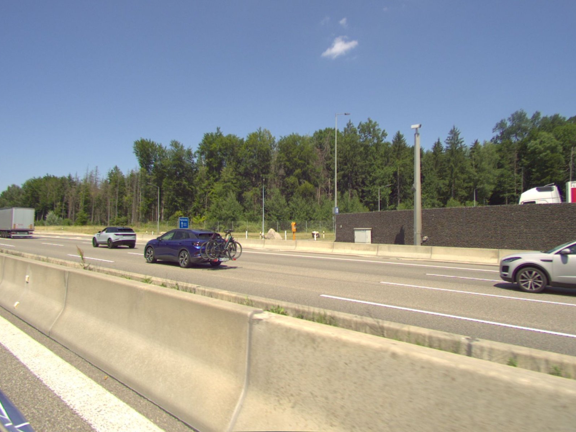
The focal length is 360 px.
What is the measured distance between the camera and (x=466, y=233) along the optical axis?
79.7 feet

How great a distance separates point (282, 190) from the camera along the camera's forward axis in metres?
75.9

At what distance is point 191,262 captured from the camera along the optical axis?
14381 mm

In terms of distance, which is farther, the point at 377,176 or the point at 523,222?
the point at 377,176

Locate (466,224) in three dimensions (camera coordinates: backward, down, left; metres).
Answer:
(-24.33, 0.55, -11.92)

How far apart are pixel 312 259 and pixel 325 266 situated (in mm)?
4768

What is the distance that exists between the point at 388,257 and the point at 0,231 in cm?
5434

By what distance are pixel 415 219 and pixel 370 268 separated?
8.40 metres

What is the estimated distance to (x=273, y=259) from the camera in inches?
528

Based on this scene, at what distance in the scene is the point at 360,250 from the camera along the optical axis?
24979 millimetres

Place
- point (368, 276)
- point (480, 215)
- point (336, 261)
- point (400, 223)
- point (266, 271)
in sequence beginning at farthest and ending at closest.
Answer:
1. point (400, 223)
2. point (480, 215)
3. point (336, 261)
4. point (266, 271)
5. point (368, 276)

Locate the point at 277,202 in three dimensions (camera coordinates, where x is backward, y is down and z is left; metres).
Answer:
(-69.56, -2.46, 2.06)

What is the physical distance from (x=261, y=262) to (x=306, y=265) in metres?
5.38

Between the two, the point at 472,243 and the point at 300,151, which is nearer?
the point at 472,243

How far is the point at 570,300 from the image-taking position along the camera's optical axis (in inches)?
367

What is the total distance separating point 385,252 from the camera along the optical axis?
78.2 feet

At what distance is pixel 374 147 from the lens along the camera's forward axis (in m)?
79.5

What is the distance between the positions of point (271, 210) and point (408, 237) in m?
44.5

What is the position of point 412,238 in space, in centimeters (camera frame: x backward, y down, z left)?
(-2676, 160, -920)

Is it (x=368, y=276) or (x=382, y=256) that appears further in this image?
(x=382, y=256)

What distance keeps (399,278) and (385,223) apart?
15662 millimetres

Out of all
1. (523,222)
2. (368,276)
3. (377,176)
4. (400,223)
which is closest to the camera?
(368,276)

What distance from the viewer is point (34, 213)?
45204mm
